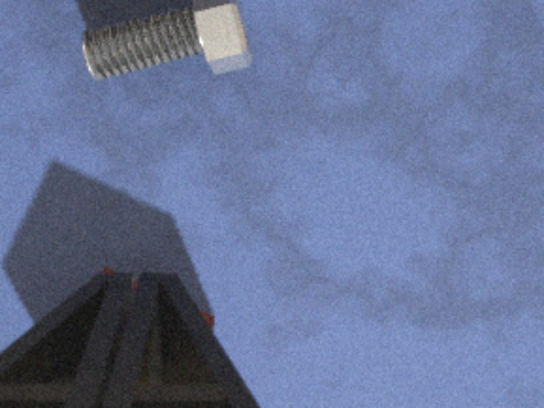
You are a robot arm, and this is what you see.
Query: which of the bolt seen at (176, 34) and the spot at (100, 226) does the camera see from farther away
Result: the spot at (100, 226)
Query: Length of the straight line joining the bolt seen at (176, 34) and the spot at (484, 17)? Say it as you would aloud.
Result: ten centimetres
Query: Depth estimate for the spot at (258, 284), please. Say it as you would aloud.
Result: thirty-one centimetres
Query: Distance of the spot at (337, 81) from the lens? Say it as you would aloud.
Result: twenty-eight centimetres
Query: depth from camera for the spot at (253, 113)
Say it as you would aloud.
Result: twenty-nine centimetres
